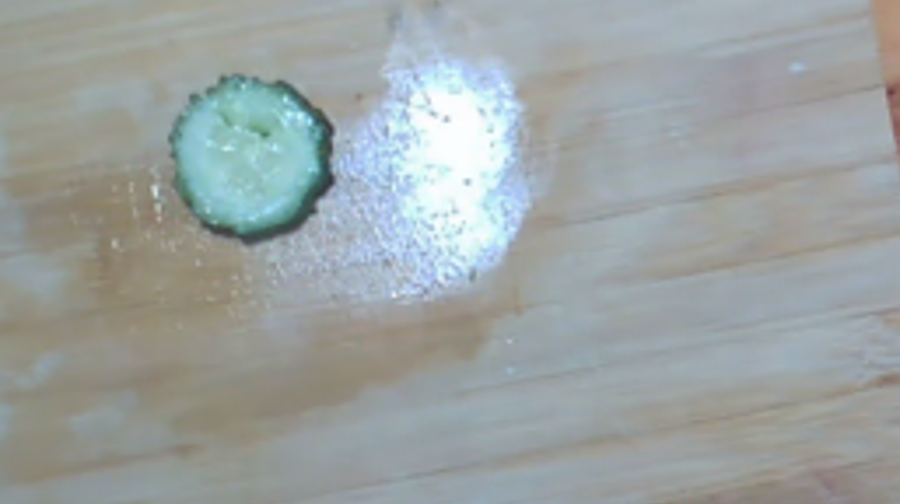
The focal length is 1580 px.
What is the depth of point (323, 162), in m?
0.400
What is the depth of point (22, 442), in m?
0.410
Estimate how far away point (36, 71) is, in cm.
40.8
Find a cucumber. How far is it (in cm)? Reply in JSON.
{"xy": [250, 138], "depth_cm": 39.4}
